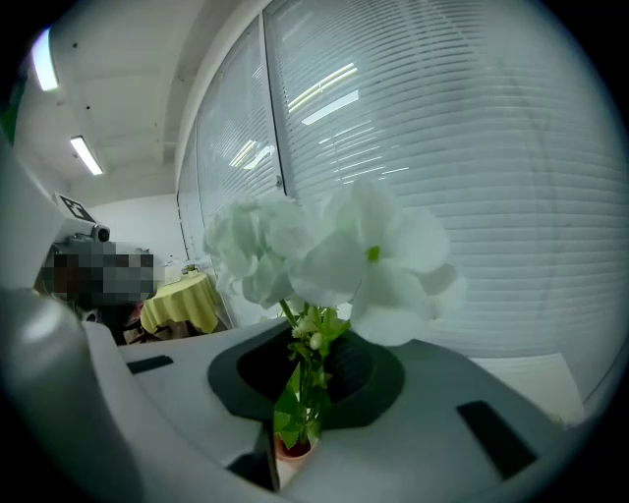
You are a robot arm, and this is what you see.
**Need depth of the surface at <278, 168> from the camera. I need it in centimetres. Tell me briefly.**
Close to 38.9 centimeters.

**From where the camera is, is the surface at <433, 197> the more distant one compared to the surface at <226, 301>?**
no

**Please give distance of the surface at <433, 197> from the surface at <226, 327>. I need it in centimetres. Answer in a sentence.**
They're about 217.6 centimeters apart.

